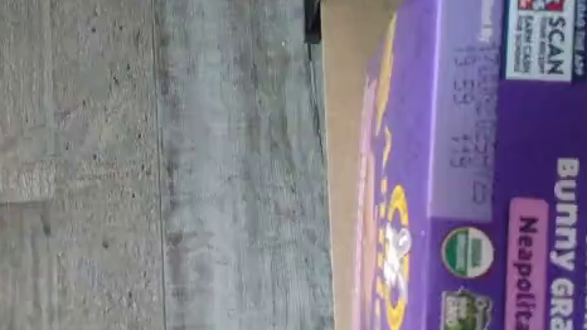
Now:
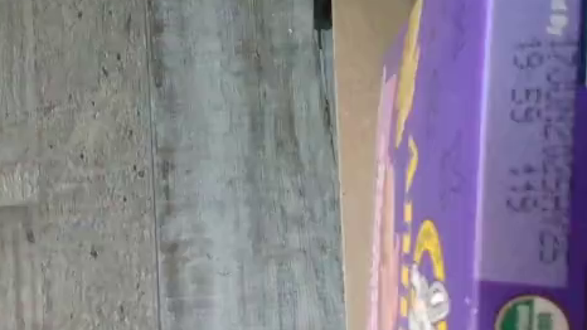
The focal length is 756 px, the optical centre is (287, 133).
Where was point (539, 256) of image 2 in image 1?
[473, 198]
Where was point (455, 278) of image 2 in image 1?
[415, 220]
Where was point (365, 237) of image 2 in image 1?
[351, 225]
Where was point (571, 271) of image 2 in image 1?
[495, 209]
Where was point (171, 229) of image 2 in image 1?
[176, 223]
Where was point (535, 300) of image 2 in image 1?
[470, 230]
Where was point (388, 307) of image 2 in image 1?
[369, 268]
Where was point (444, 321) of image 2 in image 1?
[407, 254]
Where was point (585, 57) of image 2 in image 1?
[504, 57]
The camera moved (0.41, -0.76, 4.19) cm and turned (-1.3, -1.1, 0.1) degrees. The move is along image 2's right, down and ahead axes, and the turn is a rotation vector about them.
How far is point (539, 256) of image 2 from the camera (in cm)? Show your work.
Same point in image 1: (473, 198)
Lens distortion: small
Corrected for the turn = (473, 198) rotated by (1.3, 1.1, -0.1) degrees = (488, 181)
Disparity in y = 181 − 256 = -75 px
Pixels from centre = 181 − 133 = 48 px
Depth = (focal length × move down − pixels from centre × move ahead) / disparity = (756 × (-0.76) − 48 × 4.19) / (-75) = (-574.56 − 201.12) / (-75) = -775.68 / (-75) = 10.3 cm
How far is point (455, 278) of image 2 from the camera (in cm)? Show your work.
Same point in image 1: (415, 220)
Lens distortion: small
Corrected for the turn = (415, 220) rotated by (1.3, 1.1, -0.1) degrees = (430, 203)
Disparity in y = 203 − 278 = -75 px
Pixels from centre = 203 − 133 = 70 px
Depth = (focal length × move down − pixels from centre × move ahead) / disparity = (756 × (-0.76) − 70 × 4.19) / (-75) = (-574.56 − 293.3) / (-75) = -867.86 / (-75) = 11.6 cm
